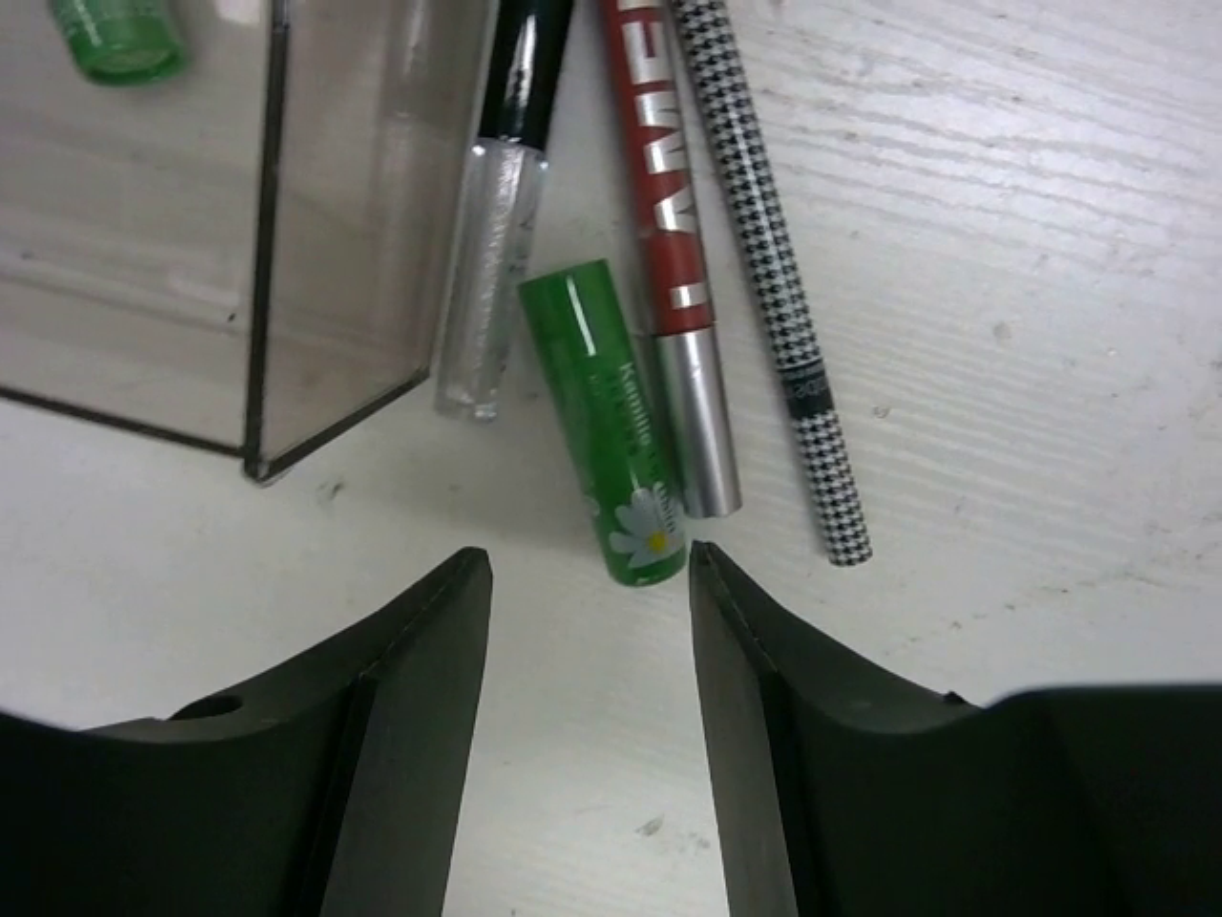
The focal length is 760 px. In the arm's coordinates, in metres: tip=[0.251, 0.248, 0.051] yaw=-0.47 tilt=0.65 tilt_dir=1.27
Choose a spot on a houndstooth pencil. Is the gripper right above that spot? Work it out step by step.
Houndstooth pencil: at (772, 287)
Where the gripper would land: (595, 545)
Gap right in the picture ≈ 0.035 m
Gap up in the picture ≈ 0.053 m
Picture right, in the arm's axes = (cos(yaw), sin(yaw)) = (cos(-0.47), sin(-0.47)) = (0.892, -0.453)
Picture up, in the arm's axes = (-sin(yaw), cos(yaw)) = (0.453, 0.892)
Move = gap right * picture right + gap up * picture up = 0.035 * (0.892, -0.453) + 0.053 * (0.453, 0.892) = (0.055, 0.031) m
Target = tip + move = (0.251, 0.248) + (0.055, 0.031) = (0.306, 0.279) m
Length of the move = sqrt(0.055^2 + 0.031^2) = 0.063 m
Lined up (within 0.02 m)? 0.063 >= 0.02, so no
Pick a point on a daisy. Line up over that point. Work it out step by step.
Daisy: at (644, 528)
Where the gripper would land: (595, 545)
Gap right in the picture ≈ 0.011 m
Gap up in the picture ≈ 0.005 m
Picture right, in the arm's axes = (cos(yaw), sin(yaw)) = (cos(-0.47), sin(-0.47)) = (0.892, -0.453)
Picture up, in the arm's axes = (-sin(yaw), cos(yaw)) = (0.453, 0.892)
Move = gap right * picture right + gap up * picture up = 0.011 * (0.892, -0.453) + 0.005 * (0.453, 0.892) = (0.012, -0.001) m
Target = tip + move = (0.251, 0.248) + (0.012, -0.001) = (0.263, 0.247) m
Length of the move = sqrt(0.012^2 + (-0.001)^2) = 0.012 m
Lined up to begin with (within 0.02 m)? 0.012 < 0.02, so yes
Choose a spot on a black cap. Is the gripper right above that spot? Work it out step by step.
Black cap: at (526, 77)
Where the gripper would land: (595, 545)
Gap right in the picture ≈ -0.012 m
Gap up in the picture ≈ 0.092 m
Picture right, in the arm's axes = (cos(yaw), sin(yaw)) = (cos(-0.47), sin(-0.47)) = (0.892, -0.453)
Picture up, in the arm's axes = (-sin(yaw), cos(yaw)) = (0.453, 0.892)
Move = gap right * picture right + gap up * picture up = -0.012 * (0.892, -0.453) + 0.092 * (0.453, 0.892) = (0.031, 0.087) m
Target = tip + move = (0.251, 0.248) + (0.031, 0.087) = (0.282, 0.335) m
Length of the move = sqrt(0.031^2 + 0.087^2) = 0.092 m
Lined up (within 0.02 m)? 0.092 >= 0.02, so no
